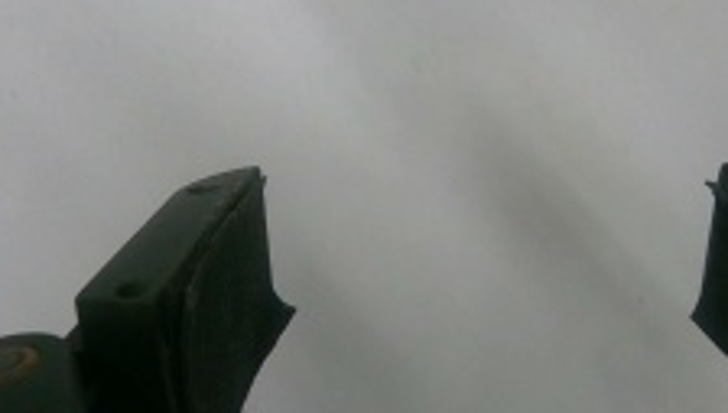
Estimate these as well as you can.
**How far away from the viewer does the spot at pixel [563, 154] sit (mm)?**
Approximately 145 millimeters

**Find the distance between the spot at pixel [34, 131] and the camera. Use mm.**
Approximately 157 millimeters

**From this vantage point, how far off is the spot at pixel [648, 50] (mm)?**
Approximately 141 millimeters

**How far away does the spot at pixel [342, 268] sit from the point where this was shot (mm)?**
Approximately 152 millimeters

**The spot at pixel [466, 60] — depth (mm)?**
Approximately 145 millimeters

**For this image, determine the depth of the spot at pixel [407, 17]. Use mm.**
Approximately 146 millimeters

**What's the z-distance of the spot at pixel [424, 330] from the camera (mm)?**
Approximately 151 millimeters

